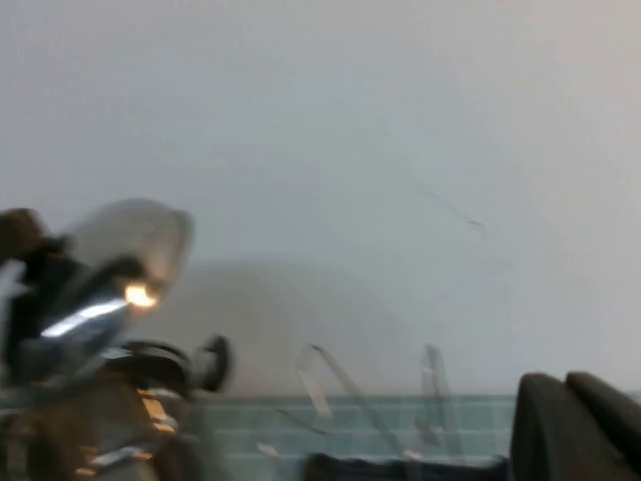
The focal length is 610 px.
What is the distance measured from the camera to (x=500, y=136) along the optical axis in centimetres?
51.1

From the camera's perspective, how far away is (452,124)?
0.51 meters

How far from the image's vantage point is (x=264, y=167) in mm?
577

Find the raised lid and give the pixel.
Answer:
[121,261]

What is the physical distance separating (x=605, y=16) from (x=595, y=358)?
322 millimetres

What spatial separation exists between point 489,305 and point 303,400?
9.81 inches

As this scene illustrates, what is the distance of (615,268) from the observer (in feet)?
1.80

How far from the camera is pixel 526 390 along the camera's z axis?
0.11m

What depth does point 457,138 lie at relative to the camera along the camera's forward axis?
51.8 cm

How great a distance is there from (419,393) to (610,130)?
0.34m

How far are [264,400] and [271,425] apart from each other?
5.3cm

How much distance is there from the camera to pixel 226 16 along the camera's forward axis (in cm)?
51.7

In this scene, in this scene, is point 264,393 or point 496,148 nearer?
point 496,148

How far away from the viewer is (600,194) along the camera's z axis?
20.29 inches

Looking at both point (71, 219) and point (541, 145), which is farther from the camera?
point (71, 219)

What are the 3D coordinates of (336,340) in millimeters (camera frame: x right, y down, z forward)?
(19, 95, 663)

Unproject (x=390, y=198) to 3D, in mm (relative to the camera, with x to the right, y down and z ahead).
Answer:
(66, -51, 562)
